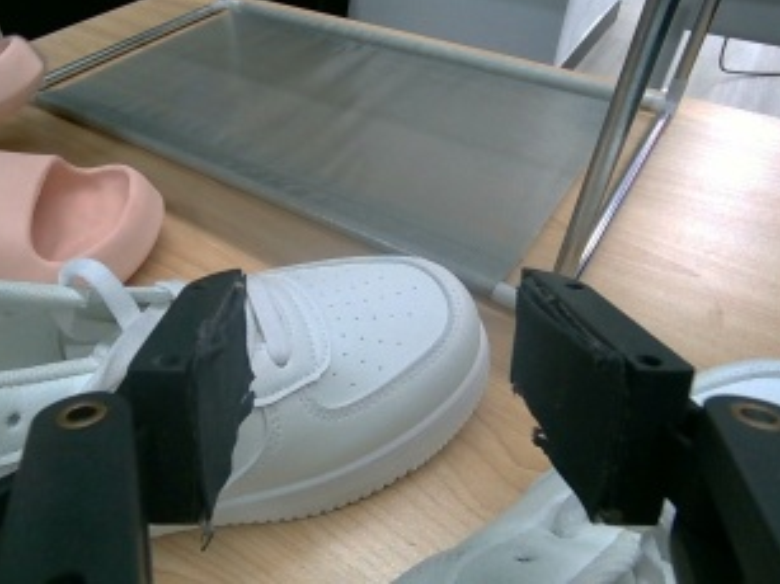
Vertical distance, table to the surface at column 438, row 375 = 5 centimeters.
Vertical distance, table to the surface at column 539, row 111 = 0 centimeters.
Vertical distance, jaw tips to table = 14 centimeters.
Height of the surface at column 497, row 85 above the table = 0 centimeters.
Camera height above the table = 22 centimeters.
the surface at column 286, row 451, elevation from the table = 5 centimeters.
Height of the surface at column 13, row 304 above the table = 9 centimeters.
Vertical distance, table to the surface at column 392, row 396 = 5 centimeters.
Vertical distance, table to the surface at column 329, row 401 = 6 centimeters.
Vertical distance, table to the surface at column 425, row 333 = 6 centimeters.
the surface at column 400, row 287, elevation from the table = 6 centimeters.
